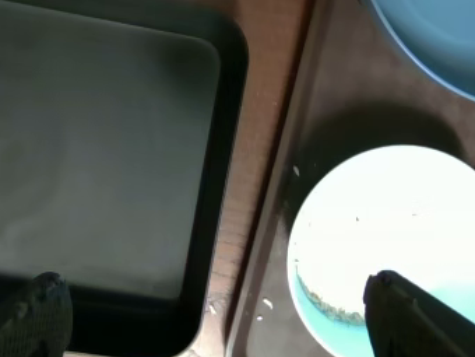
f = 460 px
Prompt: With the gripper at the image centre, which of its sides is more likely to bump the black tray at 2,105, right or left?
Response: Left.

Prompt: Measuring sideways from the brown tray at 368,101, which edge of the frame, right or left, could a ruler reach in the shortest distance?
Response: Right.

